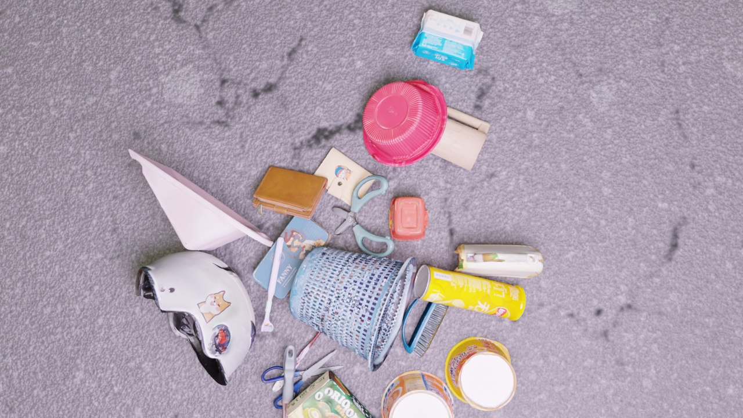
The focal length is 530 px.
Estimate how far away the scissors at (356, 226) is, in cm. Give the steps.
Edge pixels: (372, 175), (372, 256)
Physical size across the line of sight: about 16.5 cm
Apparent size = 256 - 175 = 81 px
Distance from the camera = focal length * physical size / apparent size = 530 * 16.5 / 81 = 108.0 cm
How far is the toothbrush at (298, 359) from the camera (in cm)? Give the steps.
Edge pixels: (320, 333), (273, 391)
Physical size across the line of sight: about 15.4 cm
Apparent size = sqrt((320 - 273)^2 + (391 - 333)^2) = 75 px
Distance from the camera = focal length * physical size / apparent size = 530 * 15.4 / 75 = 108.8 cm
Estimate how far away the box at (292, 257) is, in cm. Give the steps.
Edge pixels: (315, 222), (264, 288)
Physical size across the line of sight: about 17.3 cm
Apparent size = sqrt((315 - 264)^2 + (288 - 222)^2) = 83 px
Distance from the camera = focal length * physical size / apparent size = 530 * 17.3 / 83 = 110.5 cm
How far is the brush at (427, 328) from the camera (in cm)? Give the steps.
Edge pixels: (431, 302), (407, 352)
Physical size across the line of sight: about 11.3 cm
Apparent size = sqrt((431 - 407)^2 + (352 - 302)^2) = 55 px
Distance from the camera = focal length * physical size / apparent size = 530 * 11.3 / 55 = 108.9 cm
